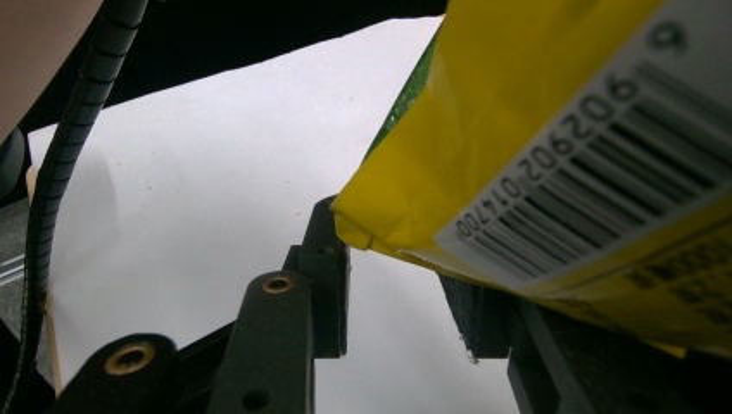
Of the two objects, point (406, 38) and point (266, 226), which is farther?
point (406, 38)

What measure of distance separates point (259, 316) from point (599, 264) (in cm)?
5.2

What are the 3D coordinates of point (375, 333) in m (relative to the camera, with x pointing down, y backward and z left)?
(0.068, -0.199, -0.005)

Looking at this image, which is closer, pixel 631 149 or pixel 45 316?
pixel 631 149

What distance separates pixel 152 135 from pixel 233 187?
0.103 m

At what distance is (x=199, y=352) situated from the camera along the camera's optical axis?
6.7 centimetres

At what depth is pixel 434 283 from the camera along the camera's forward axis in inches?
8.59

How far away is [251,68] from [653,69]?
0.397 m

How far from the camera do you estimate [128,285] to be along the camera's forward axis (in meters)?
0.223

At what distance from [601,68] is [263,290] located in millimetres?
62

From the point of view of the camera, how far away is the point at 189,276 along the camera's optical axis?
8.88 inches

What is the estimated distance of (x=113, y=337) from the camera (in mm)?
202

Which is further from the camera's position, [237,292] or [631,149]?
[237,292]

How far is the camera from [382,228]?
2.78 inches

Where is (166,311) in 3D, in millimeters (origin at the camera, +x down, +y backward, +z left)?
(59, -211, 112)

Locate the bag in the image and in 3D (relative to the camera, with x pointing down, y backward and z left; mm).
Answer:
[536,130], at (-8, -41, -19)

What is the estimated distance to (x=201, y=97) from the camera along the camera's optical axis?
348 mm

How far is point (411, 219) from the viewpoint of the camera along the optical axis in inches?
2.54
